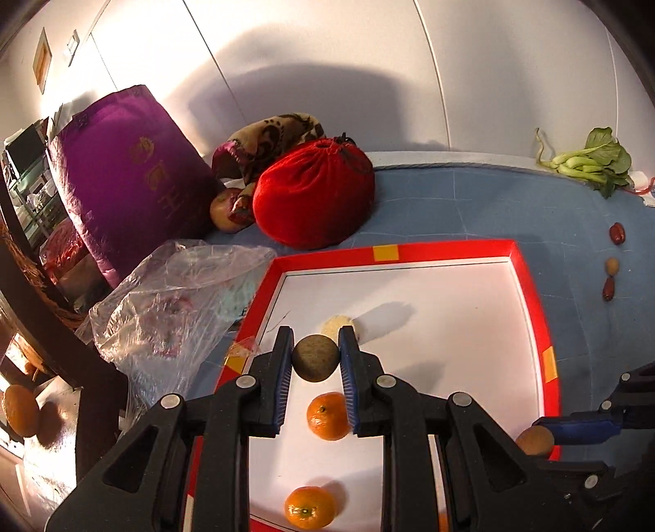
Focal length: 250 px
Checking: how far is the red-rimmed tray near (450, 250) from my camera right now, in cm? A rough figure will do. 21 cm
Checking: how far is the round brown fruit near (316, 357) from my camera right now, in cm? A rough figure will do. 10 cm
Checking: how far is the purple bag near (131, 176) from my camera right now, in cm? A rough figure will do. 27 cm
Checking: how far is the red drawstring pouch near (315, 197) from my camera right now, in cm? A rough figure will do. 28 cm
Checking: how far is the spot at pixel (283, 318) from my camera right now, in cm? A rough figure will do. 25 cm
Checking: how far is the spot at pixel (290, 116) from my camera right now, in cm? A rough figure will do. 33 cm
